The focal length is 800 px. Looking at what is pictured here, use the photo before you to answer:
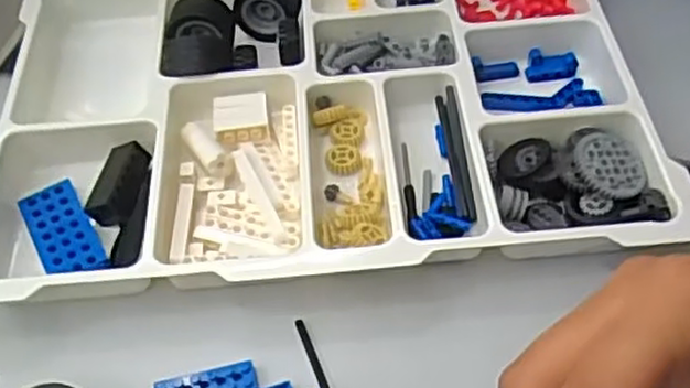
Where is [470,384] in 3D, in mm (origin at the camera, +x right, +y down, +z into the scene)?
(60, 91, 381)

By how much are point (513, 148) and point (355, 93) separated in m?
0.099

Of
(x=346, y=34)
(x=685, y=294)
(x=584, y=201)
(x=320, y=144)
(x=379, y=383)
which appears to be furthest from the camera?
(x=346, y=34)

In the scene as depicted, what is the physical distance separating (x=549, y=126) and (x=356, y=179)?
0.365ft

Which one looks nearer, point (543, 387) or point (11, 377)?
point (543, 387)

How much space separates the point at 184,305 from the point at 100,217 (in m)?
0.074

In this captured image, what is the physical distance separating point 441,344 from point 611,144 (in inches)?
5.78

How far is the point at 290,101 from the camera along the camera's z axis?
0.493 m

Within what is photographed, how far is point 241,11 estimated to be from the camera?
1.711 ft

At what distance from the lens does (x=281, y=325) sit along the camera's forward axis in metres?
0.405

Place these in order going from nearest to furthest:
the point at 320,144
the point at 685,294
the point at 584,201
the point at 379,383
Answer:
the point at 685,294 → the point at 379,383 → the point at 584,201 → the point at 320,144

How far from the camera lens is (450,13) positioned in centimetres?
50.8

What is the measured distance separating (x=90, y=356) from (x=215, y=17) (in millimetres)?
229

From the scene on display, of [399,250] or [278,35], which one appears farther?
[278,35]

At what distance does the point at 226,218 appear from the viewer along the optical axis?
1.450 feet

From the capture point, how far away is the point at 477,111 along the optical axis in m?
0.452

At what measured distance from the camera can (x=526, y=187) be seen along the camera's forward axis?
17.13 inches

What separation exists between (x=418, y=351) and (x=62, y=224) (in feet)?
0.683

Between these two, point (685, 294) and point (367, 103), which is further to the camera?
point (367, 103)

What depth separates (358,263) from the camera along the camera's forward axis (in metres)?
0.393

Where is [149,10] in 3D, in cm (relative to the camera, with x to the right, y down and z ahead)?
(-13.6, -12.8, 56.1)

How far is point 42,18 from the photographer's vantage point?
549 millimetres

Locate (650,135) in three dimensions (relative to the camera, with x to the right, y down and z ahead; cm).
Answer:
(16.5, -3.2, 43.3)
